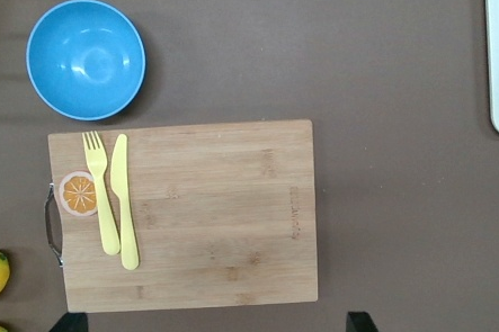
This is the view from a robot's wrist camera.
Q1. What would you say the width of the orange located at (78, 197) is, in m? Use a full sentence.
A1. A grasp on the orange located at (78, 197) requires a jaw opening of about 0.045 meters.

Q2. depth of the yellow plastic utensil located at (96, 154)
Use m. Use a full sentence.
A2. In camera coordinates, the yellow plastic utensil located at (96, 154) has a depth of 0.539 meters.

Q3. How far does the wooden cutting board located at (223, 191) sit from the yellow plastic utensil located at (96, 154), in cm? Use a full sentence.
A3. The straight-line distance between the yellow plastic utensil located at (96, 154) and the wooden cutting board located at (223, 191) is 16.4 centimeters.

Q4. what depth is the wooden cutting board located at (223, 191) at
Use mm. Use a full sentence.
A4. The wooden cutting board located at (223, 191) appears at a camera distance of 549 millimeters.

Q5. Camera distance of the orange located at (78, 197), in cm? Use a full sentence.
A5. Seen from the camera, the orange located at (78, 197) lies at a depth of 54.7 centimeters.

